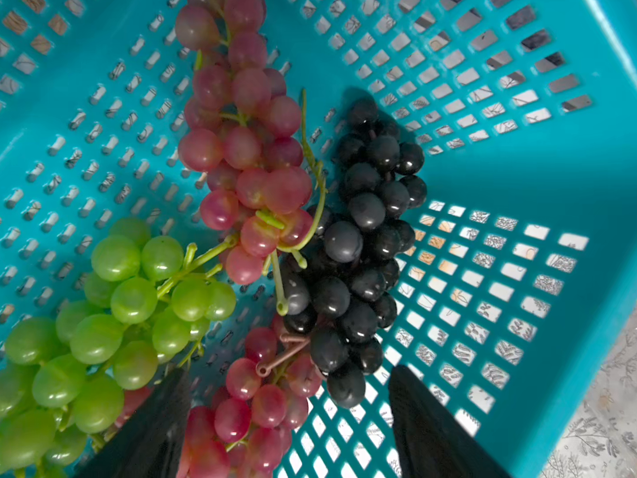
With respect to the gripper tips, the lateral displacement of the teal basket @ column 616, row 139 is 13 centimeters right.
According to the wrist camera, the teal basket @ column 616, row 139 sits relative to the claw's center line at 6 centimeters up.
The forward offset of the teal basket @ column 616, row 139 from the gripper's fingertips along the tool axis is 6 centimeters.
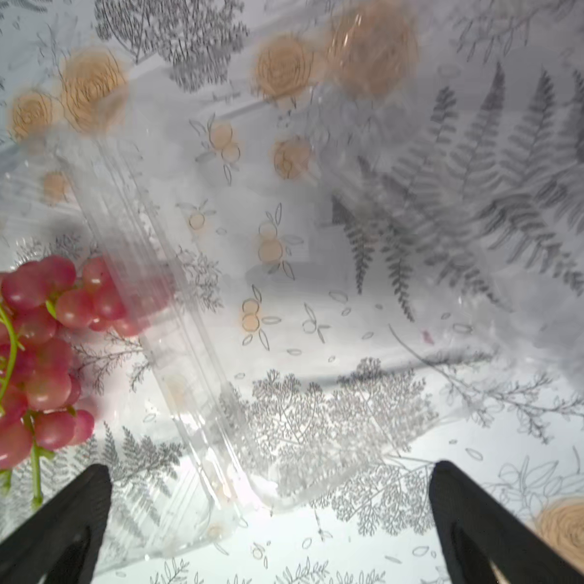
With respect to the gripper tips, the lateral displacement of the lid @ column 351, row 313 is 4 centimeters right.
The forward offset of the lid @ column 351, row 313 from the gripper's fingertips along the tool axis is 8 centimeters.
